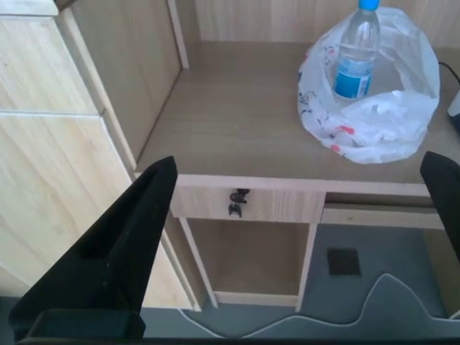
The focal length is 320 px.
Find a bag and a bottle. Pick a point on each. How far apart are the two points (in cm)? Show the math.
Bag: pixel (374, 129), depth ≈ 46.8 cm
Bottle: pixel (358, 51), depth ≈ 49.3 cm
Gap across the image ≈ 12.7 cm
Depth gap = 49.3 − 46.8 = 2.5 cm
Straight-line distance = √(gap across the image² + depth gap²) = √(12.7² + 2.5²) = 12.9 cm
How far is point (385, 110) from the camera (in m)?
0.448
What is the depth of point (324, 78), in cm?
50.7
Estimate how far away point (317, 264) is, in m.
1.125
